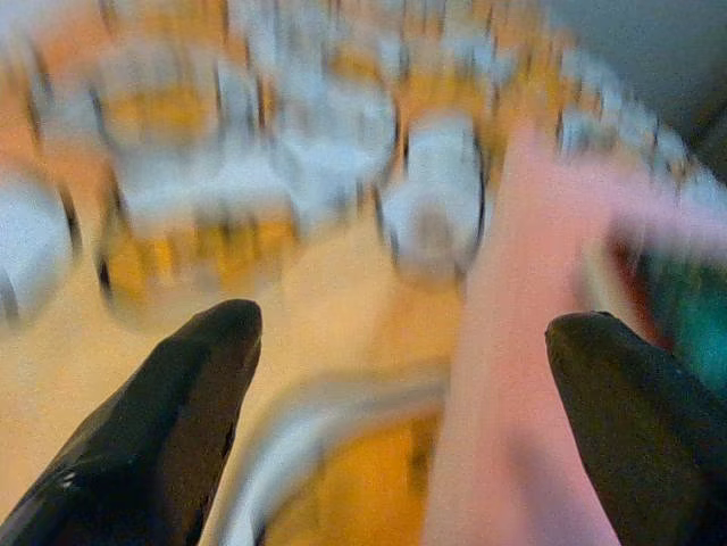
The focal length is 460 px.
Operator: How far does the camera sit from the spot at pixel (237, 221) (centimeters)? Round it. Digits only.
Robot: 33
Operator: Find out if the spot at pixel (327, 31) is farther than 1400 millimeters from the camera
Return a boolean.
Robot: false
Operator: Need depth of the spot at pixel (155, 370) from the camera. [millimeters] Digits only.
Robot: 70
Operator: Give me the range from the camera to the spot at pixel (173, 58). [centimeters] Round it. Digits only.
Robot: 46
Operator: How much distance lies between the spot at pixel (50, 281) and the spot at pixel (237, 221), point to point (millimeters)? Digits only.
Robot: 119
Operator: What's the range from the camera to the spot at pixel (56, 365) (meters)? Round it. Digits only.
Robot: 0.23
